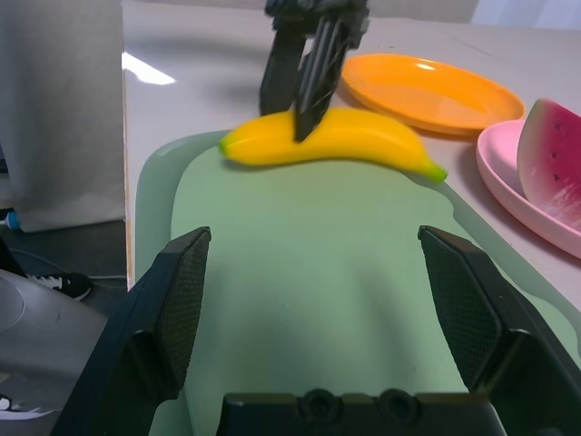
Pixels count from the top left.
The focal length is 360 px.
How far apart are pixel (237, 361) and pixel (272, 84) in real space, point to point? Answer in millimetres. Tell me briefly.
Pixel (272, 84) lies at a distance from pixel (237, 361) of about 220 mm.
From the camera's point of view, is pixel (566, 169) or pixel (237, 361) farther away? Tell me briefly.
From the camera's viewpoint, the farther of pixel (237, 361) and pixel (566, 169) is pixel (566, 169).
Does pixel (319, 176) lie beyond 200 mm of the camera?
yes
